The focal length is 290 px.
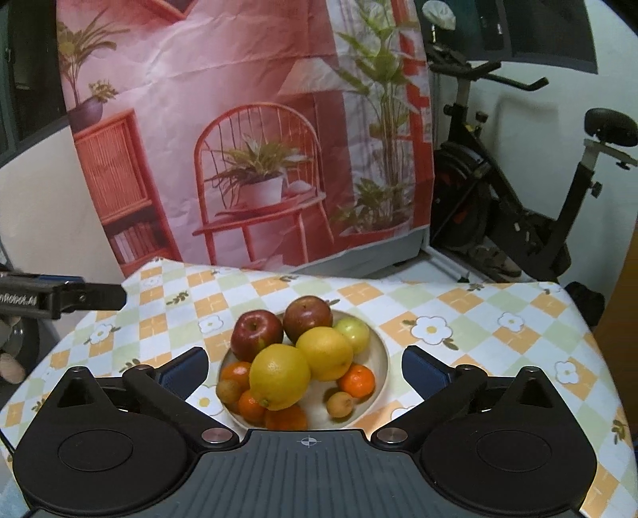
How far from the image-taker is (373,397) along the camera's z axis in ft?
0.925

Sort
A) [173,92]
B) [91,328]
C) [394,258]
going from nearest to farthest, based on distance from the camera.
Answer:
[91,328]
[173,92]
[394,258]

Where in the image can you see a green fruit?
(353, 332)

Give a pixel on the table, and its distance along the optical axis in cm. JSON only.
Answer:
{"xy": [478, 318], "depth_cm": 36.6}

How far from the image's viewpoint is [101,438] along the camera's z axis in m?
0.046

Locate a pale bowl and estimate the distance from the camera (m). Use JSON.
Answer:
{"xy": [379, 354], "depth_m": 0.330}

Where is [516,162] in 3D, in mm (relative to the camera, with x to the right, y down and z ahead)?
(957, -524, 1021)

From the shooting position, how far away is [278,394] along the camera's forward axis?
9.61 inches

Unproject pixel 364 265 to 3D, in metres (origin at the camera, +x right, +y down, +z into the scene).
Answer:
(0.252, -0.053, 1.243)

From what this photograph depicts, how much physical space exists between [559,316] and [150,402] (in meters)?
0.497

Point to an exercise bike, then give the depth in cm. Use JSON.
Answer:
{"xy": [514, 201], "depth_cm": 81.9}

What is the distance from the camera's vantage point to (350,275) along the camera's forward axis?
1238mm

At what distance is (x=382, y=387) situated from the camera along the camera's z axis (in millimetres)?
280

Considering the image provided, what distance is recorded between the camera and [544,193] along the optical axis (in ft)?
3.055

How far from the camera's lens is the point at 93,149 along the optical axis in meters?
0.643

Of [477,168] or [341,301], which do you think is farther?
[477,168]

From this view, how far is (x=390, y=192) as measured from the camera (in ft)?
3.616

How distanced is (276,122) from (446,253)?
955 millimetres

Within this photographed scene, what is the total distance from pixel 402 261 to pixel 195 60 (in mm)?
1196

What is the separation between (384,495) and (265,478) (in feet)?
0.071

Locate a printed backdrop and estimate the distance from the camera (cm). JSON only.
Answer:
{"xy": [247, 139], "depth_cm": 82.2}

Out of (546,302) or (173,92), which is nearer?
(546,302)
